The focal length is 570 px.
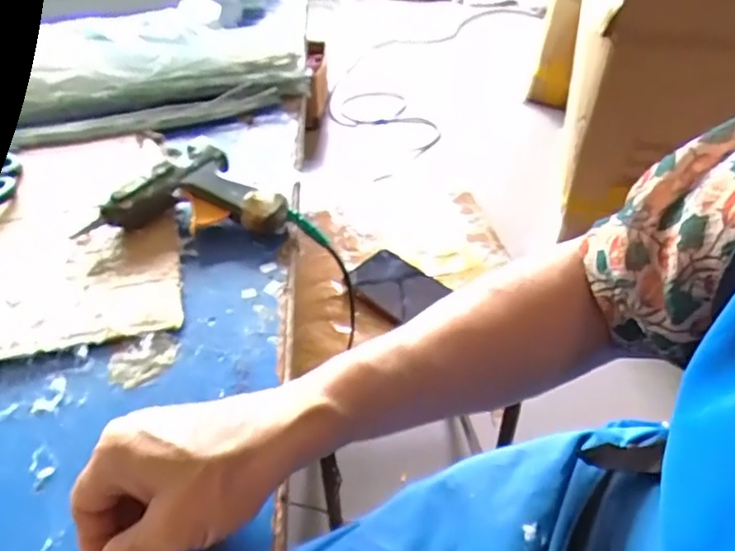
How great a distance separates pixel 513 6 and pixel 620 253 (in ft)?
7.999

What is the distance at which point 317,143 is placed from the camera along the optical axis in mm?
2023

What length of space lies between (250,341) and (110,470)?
14.3cm

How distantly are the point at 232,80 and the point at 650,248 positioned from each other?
477 millimetres

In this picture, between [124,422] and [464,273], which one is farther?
[464,273]

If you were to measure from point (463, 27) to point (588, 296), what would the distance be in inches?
95.46

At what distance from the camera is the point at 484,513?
34.2 centimetres

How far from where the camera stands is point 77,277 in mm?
411

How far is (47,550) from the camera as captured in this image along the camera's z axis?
0.926ft

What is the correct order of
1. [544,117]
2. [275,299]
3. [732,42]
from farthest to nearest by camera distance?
[544,117], [732,42], [275,299]

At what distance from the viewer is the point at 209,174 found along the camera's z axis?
464mm

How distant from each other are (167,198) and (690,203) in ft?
1.167

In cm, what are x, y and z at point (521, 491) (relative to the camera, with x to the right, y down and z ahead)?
(9.3, 13.0, 34.3)

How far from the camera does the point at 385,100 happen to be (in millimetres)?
2082

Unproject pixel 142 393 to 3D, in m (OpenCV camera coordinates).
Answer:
(-0.137, 0.072, 0.347)

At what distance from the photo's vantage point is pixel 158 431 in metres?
0.246

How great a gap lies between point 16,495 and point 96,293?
0.465 ft

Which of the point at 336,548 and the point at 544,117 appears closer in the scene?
the point at 336,548

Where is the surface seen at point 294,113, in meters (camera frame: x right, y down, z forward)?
(-0.077, -0.169, 0.596)

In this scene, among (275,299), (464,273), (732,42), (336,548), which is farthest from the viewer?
(732,42)

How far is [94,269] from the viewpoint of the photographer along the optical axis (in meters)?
0.414

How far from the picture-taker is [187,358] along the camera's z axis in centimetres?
36.7

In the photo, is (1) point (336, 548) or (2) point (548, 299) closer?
(2) point (548, 299)
